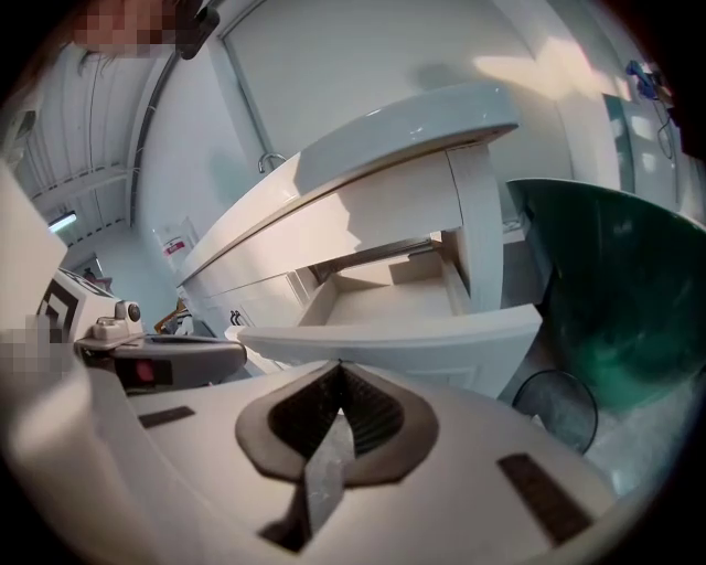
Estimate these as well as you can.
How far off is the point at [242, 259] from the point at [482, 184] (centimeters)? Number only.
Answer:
41.2
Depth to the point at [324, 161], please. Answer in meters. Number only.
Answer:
0.143
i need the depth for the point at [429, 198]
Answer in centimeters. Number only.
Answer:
16.5
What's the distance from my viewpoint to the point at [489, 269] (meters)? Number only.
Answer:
0.179
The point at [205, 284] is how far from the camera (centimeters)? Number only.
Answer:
43.9
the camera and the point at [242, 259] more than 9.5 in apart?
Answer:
Yes
